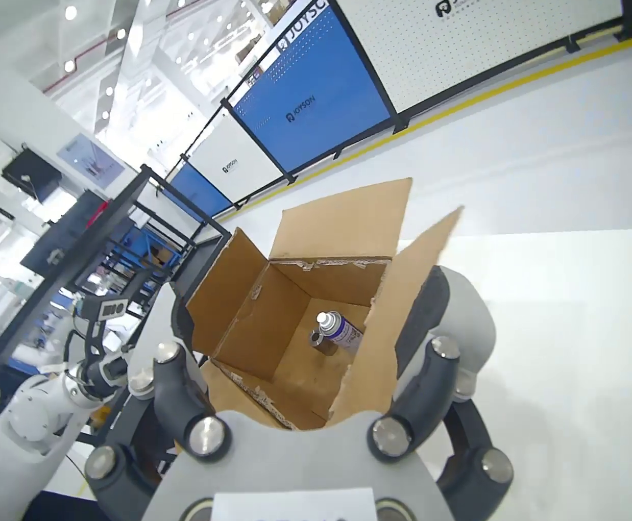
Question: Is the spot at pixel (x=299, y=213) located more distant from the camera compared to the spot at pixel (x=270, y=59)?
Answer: No

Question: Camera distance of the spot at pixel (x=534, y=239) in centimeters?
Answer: 37

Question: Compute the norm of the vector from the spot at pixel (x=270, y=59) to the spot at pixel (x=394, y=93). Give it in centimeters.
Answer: 112

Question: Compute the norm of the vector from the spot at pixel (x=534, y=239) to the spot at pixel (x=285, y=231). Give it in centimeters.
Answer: 43

